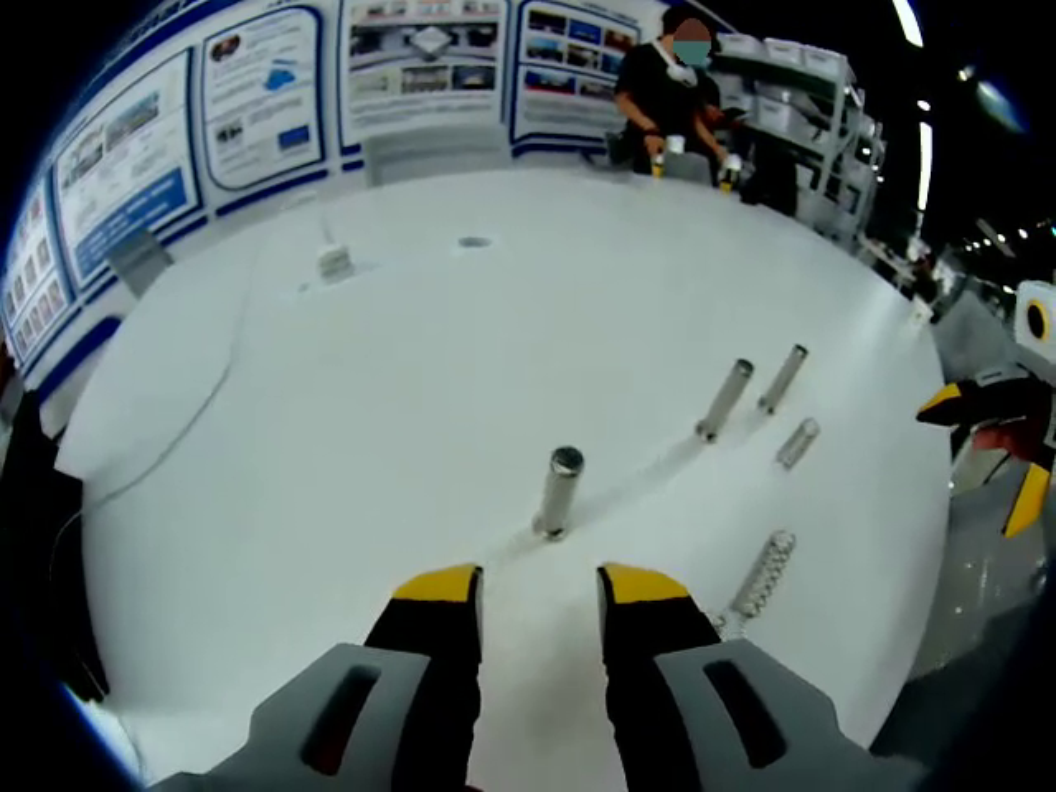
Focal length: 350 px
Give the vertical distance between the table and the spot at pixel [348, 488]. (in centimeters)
Its height is 0.0 centimetres.

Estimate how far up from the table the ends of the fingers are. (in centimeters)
The tips are 3.0 centimetres up.

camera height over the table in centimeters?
It's 15.4 centimetres up.

